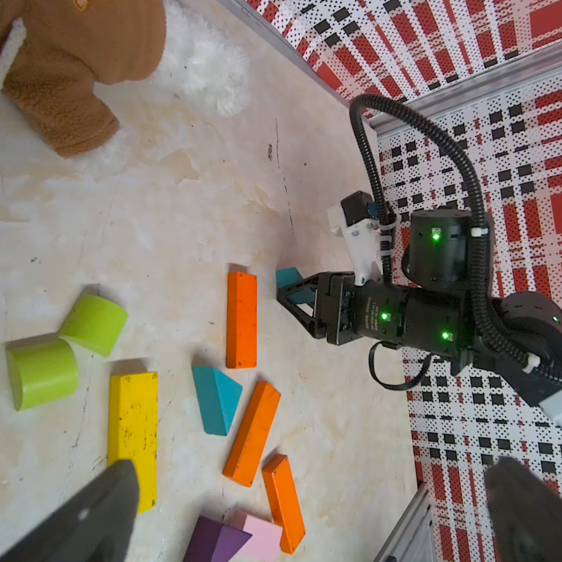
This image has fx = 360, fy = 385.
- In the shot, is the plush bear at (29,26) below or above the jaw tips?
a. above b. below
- a.
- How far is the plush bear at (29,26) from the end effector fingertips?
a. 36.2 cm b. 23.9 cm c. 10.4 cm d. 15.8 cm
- b.
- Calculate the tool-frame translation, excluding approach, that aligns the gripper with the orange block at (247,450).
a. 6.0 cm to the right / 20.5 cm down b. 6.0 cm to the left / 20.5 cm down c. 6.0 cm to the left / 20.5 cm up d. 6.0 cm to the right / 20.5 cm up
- b.
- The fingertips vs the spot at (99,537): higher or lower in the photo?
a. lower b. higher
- b.
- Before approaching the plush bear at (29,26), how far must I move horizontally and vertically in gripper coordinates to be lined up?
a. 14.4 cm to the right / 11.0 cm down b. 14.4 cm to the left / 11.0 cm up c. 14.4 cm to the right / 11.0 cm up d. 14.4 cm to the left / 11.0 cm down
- b.
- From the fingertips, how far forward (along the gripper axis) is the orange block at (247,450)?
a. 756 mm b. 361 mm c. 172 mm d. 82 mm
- c.
